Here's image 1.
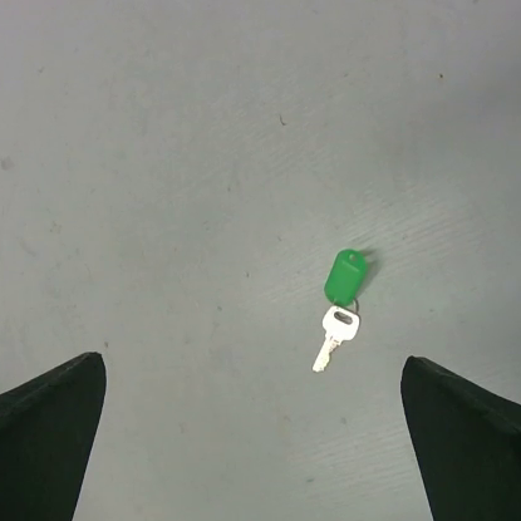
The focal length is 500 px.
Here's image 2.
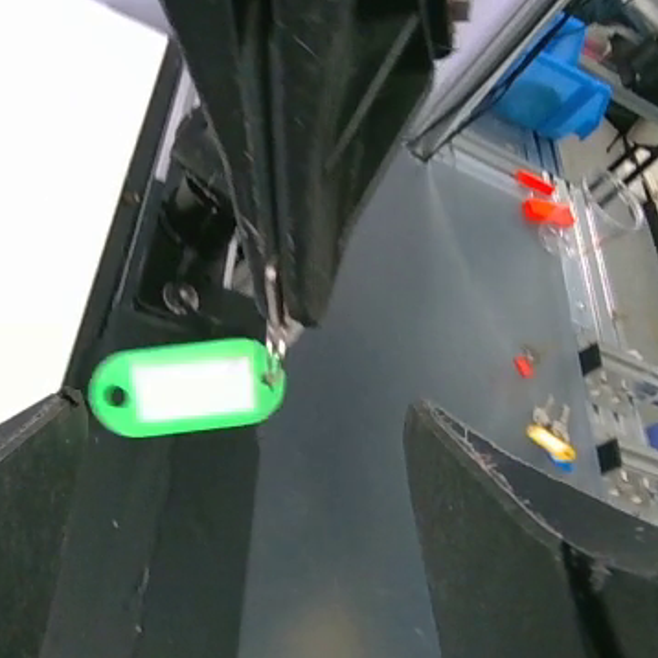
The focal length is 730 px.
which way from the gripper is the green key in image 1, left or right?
right
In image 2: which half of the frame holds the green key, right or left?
left
